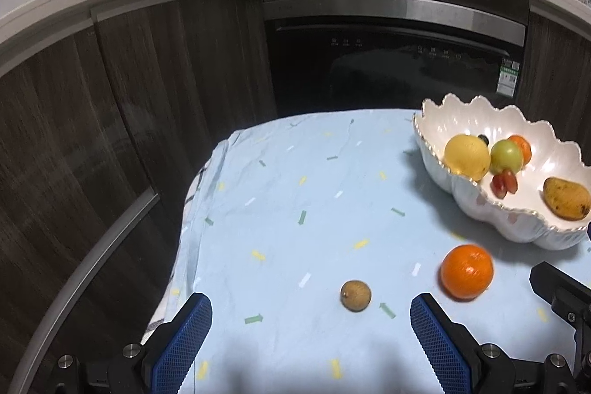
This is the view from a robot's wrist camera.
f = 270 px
the black oven at pixel column 337, row 51 or the small brown round fruit at pixel column 356, row 294 in front = small brown round fruit
width (the small brown round fruit at pixel column 356, row 294) (meters) = 0.023
the scalloped white bowl range from camera (meters) = 0.165
